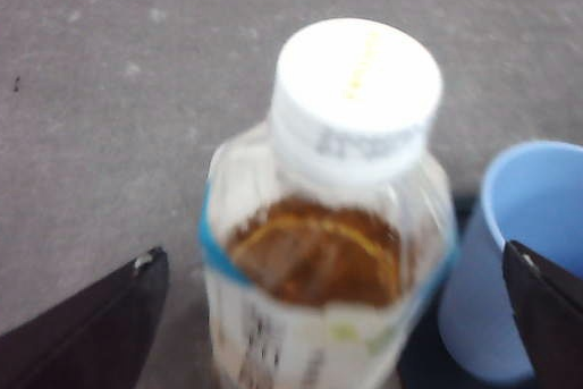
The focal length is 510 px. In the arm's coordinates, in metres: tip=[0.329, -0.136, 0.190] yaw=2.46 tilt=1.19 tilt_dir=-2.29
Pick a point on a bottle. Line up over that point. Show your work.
Bottle: at (329, 248)
Spot straight below the gripper: (341, 259)
Gap right in the picture: about -0.005 m
Gap up in the picture: about -0.002 m
Picture right, in the arm's axes = (cos(yaw), sin(yaw)) = (cos(2.46), sin(2.46)) = (-0.777, 0.630)
Picture up, in the arm's axes = (-sin(yaw), cos(yaw)) = (-0.630, -0.777)
Move = gap right * picture right + gap up * picture up = -0.005 * (-0.777, 0.630) + (-0.002) * (-0.630, -0.777) = (0.005, -0.002) m
Target = tip + move = (0.329, -0.136) + (0.005, -0.002) = (0.334, -0.138) m
Distance to move = sqrt(0.005^2 + (-0.002)^2) = 0.005 m
Lined up before the move (within 0.02 m)? 0.005 < 0.02, so yes
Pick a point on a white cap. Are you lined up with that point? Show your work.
White cap: at (357, 85)
Spot straight below the gripper: (341, 259)
Gap right in the picture: about -0.002 m
Gap up in the picture: about 0.012 m
Picture right, in the arm's axes = (cos(yaw), sin(yaw)) = (cos(2.46), sin(2.46)) = (-0.777, 0.630)
Picture up, in the arm's axes = (-sin(yaw), cos(yaw)) = (-0.630, -0.777)
Move = gap right * picture right + gap up * picture up = -0.002 * (-0.777, 0.630) + 0.012 * (-0.630, -0.777) = (-0.006, -0.011) m
Target = tip + move = (0.329, -0.136) + (-0.006, -0.011) = (0.323, -0.147) m
Distance to move = sqrt((-0.006)^2 + (-0.011)^2) = 0.013 m
Lined up (within 0.02 m)? 0.013 < 0.02, so yes
